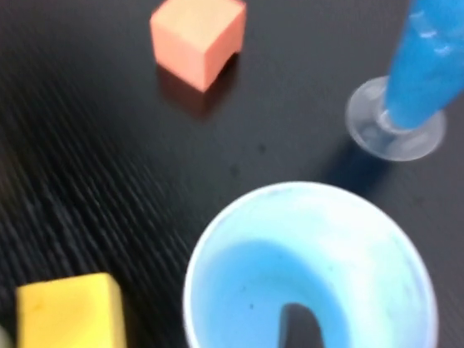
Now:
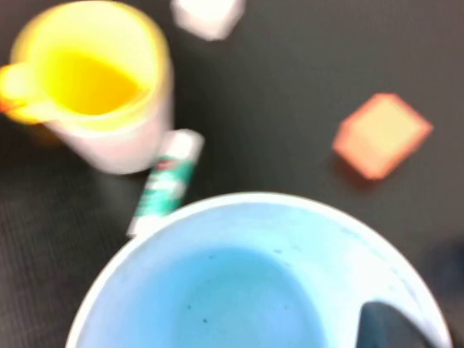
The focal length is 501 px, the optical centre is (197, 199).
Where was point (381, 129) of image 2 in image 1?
[186, 12]
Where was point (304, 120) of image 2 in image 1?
[104, 28]
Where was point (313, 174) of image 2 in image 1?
[125, 91]
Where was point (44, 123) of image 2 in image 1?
out of view
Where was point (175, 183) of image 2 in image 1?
out of view
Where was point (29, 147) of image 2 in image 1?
out of view
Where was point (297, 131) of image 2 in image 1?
[96, 44]
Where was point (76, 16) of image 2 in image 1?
out of view
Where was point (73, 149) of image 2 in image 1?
out of view
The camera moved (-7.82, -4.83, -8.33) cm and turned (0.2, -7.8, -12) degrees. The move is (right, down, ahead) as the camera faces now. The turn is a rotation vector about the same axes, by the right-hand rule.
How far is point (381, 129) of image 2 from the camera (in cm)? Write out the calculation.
Match in image 1: (186, 12)
Lens distortion: small
With the camera's turn undone = (186, 12) rotated by (-0.2, 7.8, 12) degrees = (293, 21)
Parallax in y = 21 - 129 = -108 px
Pixels from centre = 21 - 199 = -178 px
Depth = (focal length * move down - pixels from centre * move ahead) / parallax = (501 * (-4.83) - (-178) * (-8.33)) / (-108) = (-2419.83 - 1482.74) / (-108) = -3902.57 / (-108) = 36.1 cm
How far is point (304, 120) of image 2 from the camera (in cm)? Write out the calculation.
Match in image 1: (104, 28)
Lens distortion: small
With the camera's turn undone = (104, 28) rotated by (-0.2, 7.8, 12) degrees = (210, 23)
Parallax in y = 23 - 120 = -97 px
Pixels from centre = 23 - 199 = -176 px
Depth = (focal length * move down - pixels from centre * move ahead) / parallax = (501 * (-4.83) - (-176) * (-8.33)) / (-97) = (-2419.83 - 1466.08) / (-97) = -3885.91 / (-97) = 40.1 cm
